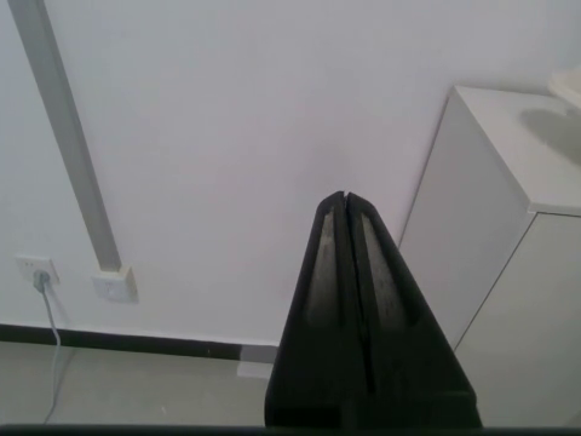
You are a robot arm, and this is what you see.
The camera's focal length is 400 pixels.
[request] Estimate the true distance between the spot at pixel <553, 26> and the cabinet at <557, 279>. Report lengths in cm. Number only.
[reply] 30.5
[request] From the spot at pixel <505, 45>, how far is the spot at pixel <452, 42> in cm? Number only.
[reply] 6.4
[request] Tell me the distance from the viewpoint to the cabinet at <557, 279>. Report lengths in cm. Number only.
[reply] 33.8
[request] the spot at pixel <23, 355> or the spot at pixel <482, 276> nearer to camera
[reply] spot at pixel <482, 276>
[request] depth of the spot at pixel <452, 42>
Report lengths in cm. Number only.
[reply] 46.6
